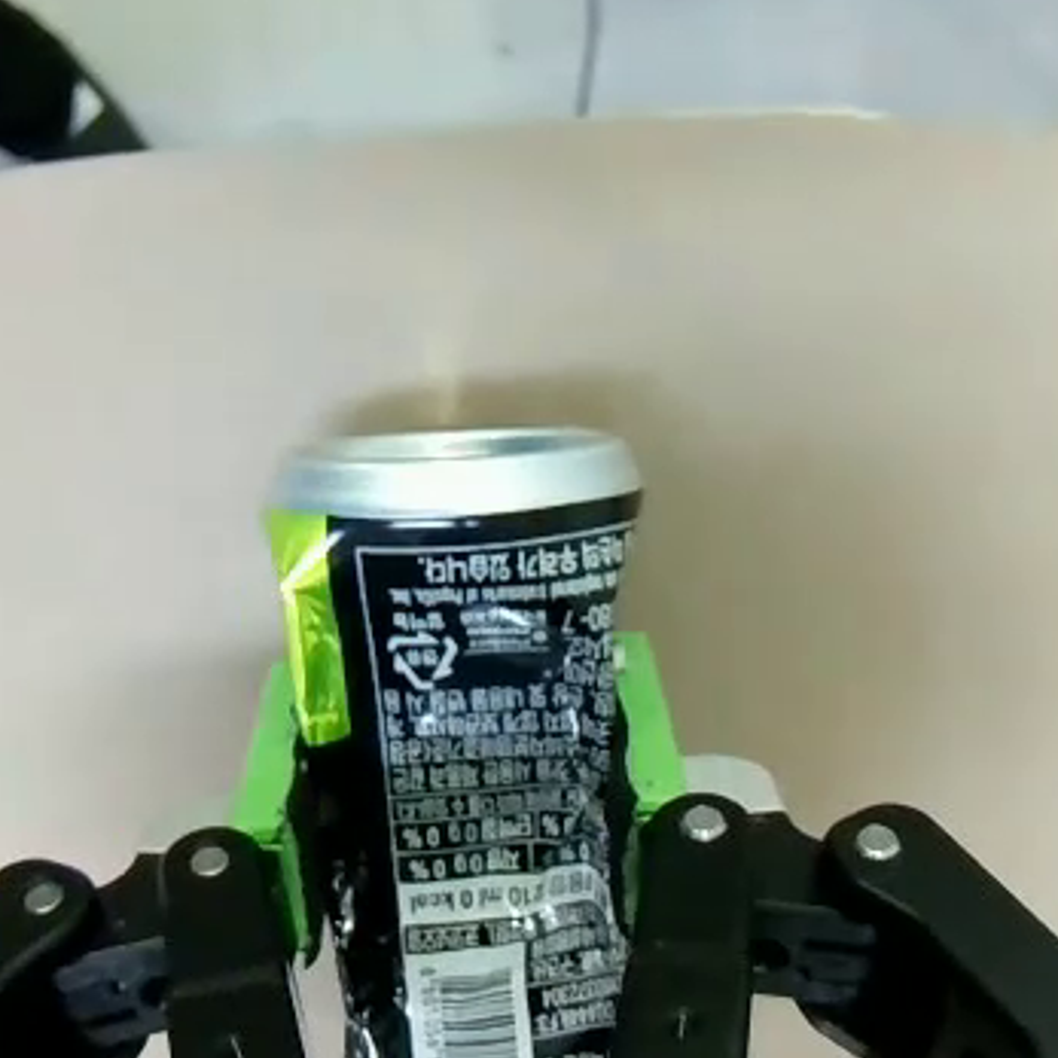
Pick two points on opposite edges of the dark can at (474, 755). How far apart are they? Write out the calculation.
True span ~ 3.6 cm
Opposite edges: (310, 761), (624, 751)
Apparent span = sqrt((624 - 310)**2 + (761 - 751)**2) = 314 px
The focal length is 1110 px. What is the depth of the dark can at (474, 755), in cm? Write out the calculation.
Distance from the camera = focal length * true span / apparent span = 1110 * 3.6 / 314 = 12.7 cm
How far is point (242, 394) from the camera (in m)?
0.154
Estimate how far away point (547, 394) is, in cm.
15.2
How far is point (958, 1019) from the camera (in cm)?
8.2
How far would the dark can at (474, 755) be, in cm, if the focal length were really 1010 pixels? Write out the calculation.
Distance from the camera = focal length * true span / apparent span = 1010 * 3.6 / 314 = 11.6 cm
